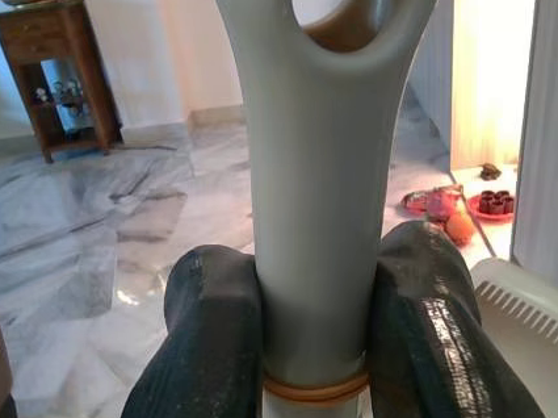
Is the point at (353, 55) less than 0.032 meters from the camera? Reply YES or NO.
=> NO.
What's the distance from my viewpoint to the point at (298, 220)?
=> 7.7 centimeters from the camera.
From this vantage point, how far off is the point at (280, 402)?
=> The depth is 9.6 centimeters.
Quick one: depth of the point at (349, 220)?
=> 7.7 centimeters from the camera.
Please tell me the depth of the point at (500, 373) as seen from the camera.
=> Maybe 6.4 centimeters.
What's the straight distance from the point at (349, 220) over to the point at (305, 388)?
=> Approximately 3.4 centimeters.
